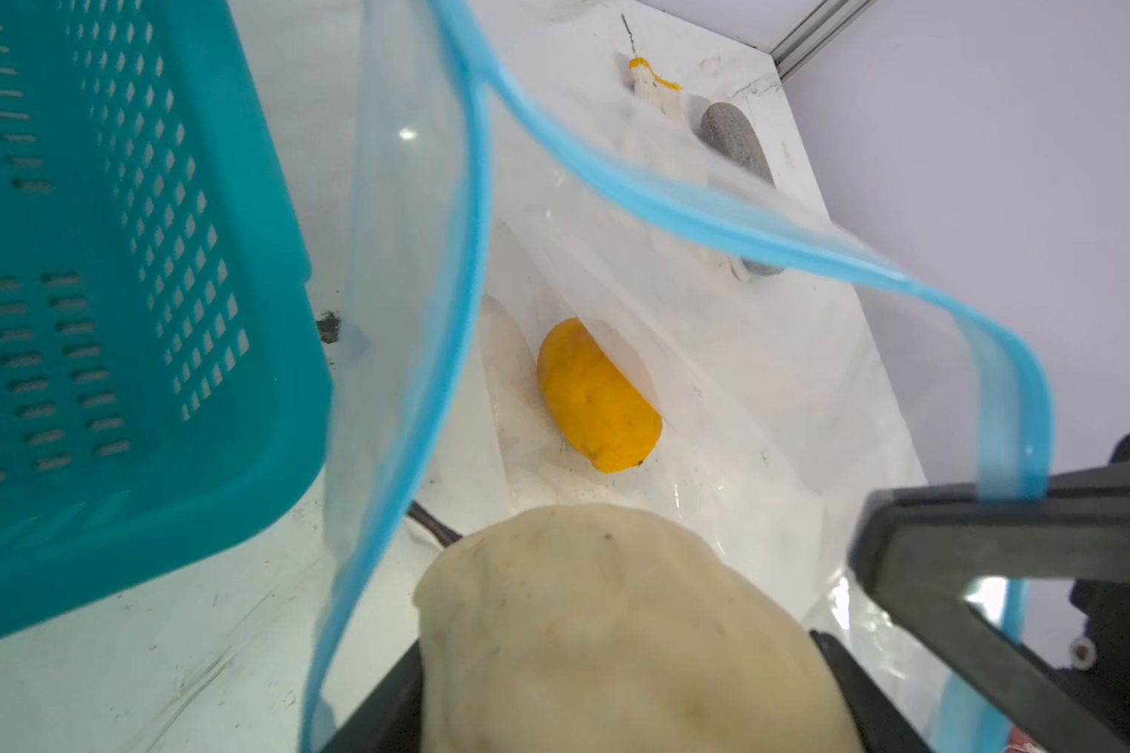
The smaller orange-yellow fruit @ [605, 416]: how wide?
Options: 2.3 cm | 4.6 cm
4.6 cm
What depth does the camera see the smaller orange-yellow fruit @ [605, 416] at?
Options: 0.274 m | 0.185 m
0.274 m
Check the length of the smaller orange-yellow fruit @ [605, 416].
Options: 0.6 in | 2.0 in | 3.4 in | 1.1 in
3.4 in
